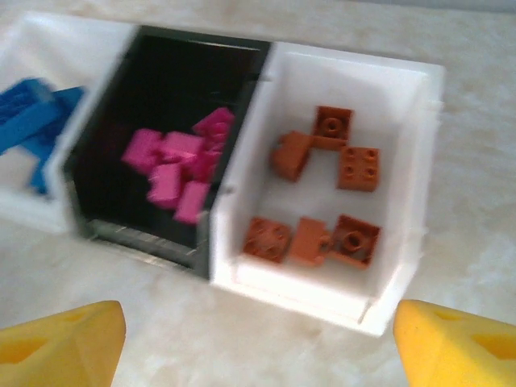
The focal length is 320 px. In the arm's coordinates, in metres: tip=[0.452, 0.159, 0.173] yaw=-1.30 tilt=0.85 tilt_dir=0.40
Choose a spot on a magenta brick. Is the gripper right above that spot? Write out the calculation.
Magenta brick: pixel (164, 193)
Going straight down, the gripper lands at: (289, 323)
Error right in the picture ≈ -0.096 m
Error up in the picture ≈ 0.097 m
Picture right, in the arm's axes = (cos(yaw), sin(yaw)) = (cos(-1.30), sin(-1.30)) = (0.267, -0.964)
Picture up, in the arm's axes = (-sin(yaw), cos(yaw)) = (0.964, 0.267)
Move = error right · picture right + error up · picture up = -0.096 · (0.267, -0.964) + 0.097 · (0.964, 0.267) = (0.068, 0.118) m
Goal = tip + move = (0.452, 0.159) + (0.068, 0.118) = (0.520, 0.277) m
Length of the move = √(0.068² + 0.118²) = 0.136 m
Lined up (within 0.02 m)? 0.136 ≥ 0.02, so no
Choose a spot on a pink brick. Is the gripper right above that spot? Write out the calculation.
Pink brick: pixel (196, 191)
Going straight down, the gripper lands at: (289, 323)
Error right in the picture ≈ -0.068 m
Error up in the picture ≈ 0.098 m
Picture right, in the arm's axes = (cos(yaw), sin(yaw)) = (cos(-1.30), sin(-1.30)) = (0.267, -0.964)
Picture up, in the arm's axes = (-sin(yaw), cos(yaw)) = (0.964, 0.267)
Move = error right · picture right + error up · picture up = -0.068 · (0.267, -0.964) + 0.098 · (0.964, 0.267) = (0.076, 0.092) m
Goal = tip + move = (0.452, 0.159) + (0.076, 0.092) = (0.528, 0.251) m
Length of the move = √(0.076² + 0.092²) = 0.119 m
Lined up (within 0.02 m)? 0.119 ≥ 0.02, so no
